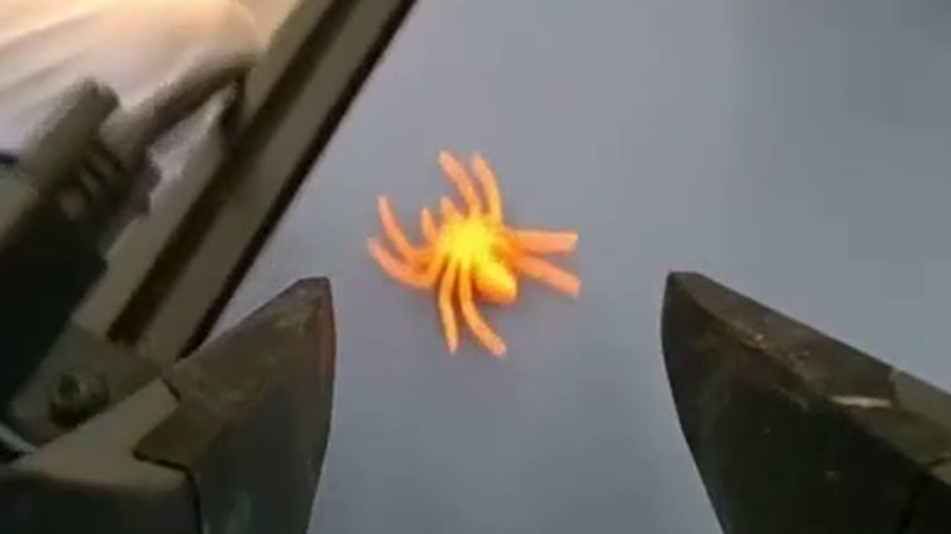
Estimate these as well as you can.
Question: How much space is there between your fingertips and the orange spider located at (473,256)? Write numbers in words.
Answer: three centimetres

